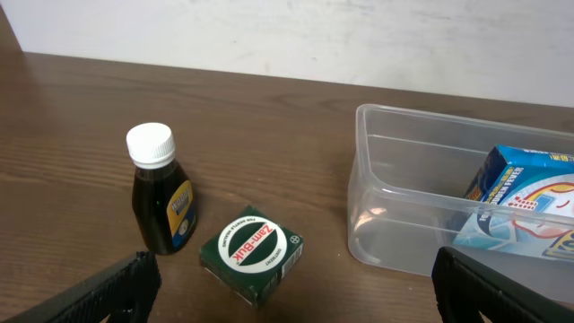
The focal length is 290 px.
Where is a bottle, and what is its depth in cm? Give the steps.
Location: (162, 193)
Opposite edges: (132, 194), (189, 182)
Size in pixels = sqrt((189 - 132)^2 + (194 - 182)^2) = 58 px
Real size ≈ 4.3 cm
Distance from the camera = focal length * real size / size in pixels = 290 * 4.3 / 58 = 21.5 cm
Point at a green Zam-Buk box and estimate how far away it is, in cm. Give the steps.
Location: (249, 255)
Opposite edges: (226, 283), (275, 222)
Size in pixels = sqrt((275 - 226)^2 + (283 - 222)^2) = 78 px
Real size ≈ 6.3 cm
Distance from the camera = focal length * real size / size in pixels = 290 * 6.3 / 78 = 23.4 cm
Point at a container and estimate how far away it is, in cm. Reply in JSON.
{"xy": [423, 149], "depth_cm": 30.6}
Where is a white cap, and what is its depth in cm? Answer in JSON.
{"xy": [148, 138], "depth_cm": 20.0}
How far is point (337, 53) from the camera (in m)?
0.549
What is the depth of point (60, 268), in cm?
23.4
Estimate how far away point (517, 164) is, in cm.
23.0
